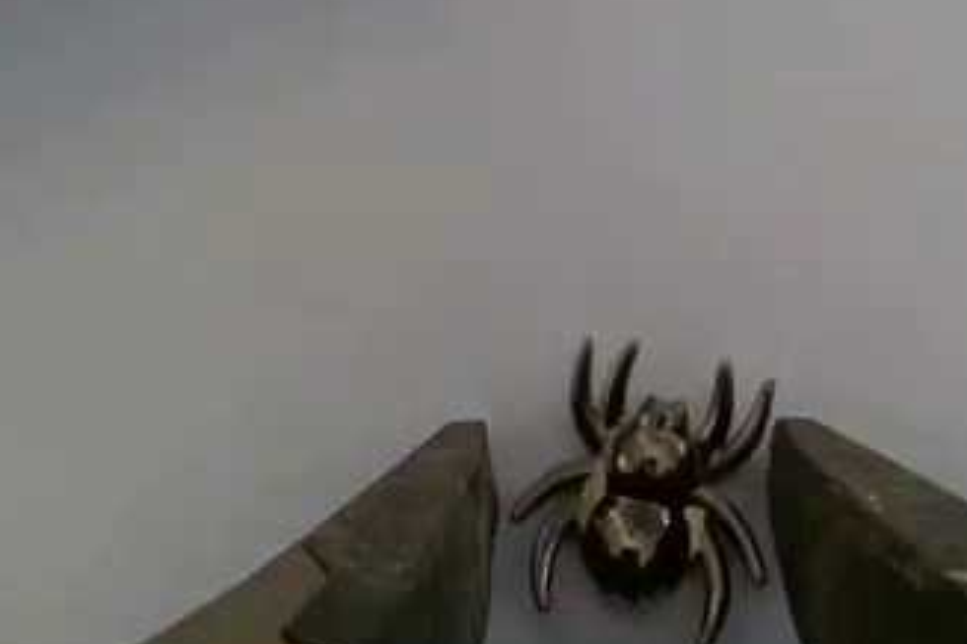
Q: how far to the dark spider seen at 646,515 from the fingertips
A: 0.8 centimetres
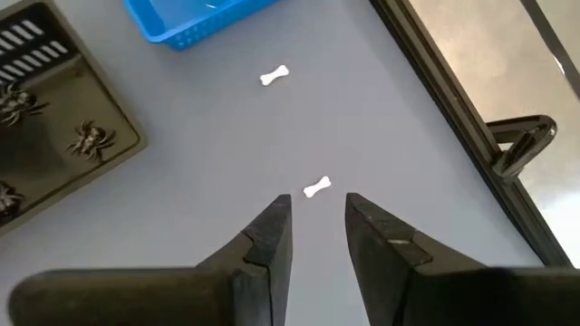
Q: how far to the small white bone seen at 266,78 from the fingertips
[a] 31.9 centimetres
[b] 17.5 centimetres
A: [b] 17.5 centimetres
